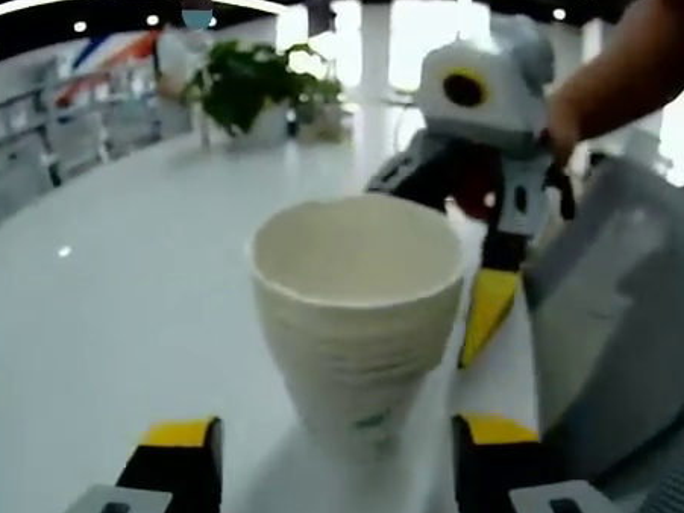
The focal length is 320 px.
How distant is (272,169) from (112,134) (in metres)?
2.473

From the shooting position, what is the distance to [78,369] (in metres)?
0.178

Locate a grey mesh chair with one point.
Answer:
(660,365)

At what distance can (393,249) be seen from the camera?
0.414ft

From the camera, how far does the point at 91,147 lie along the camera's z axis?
2.046 metres

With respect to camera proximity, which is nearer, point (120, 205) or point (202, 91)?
point (120, 205)

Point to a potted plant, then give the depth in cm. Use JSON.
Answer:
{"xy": [243, 84], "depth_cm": 64.4}

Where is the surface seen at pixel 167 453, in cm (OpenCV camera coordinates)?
(-5.2, 5.8, 7.3)

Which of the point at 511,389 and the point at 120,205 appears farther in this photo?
the point at 120,205

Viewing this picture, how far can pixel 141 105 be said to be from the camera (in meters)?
2.321

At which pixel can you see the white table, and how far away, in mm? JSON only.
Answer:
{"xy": [84, 305], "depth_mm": 244}

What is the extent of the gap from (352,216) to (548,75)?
5.76 inches

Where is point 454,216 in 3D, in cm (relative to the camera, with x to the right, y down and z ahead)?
(14.8, -5.4, 40.8)

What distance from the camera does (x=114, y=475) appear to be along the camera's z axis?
117mm

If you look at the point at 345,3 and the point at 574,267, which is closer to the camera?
the point at 574,267

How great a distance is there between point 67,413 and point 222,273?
0.623 feet

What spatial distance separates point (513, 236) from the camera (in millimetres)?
158

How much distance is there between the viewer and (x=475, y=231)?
1.219 ft

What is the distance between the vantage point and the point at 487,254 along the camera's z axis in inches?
6.30

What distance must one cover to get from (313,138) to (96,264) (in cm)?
63.4
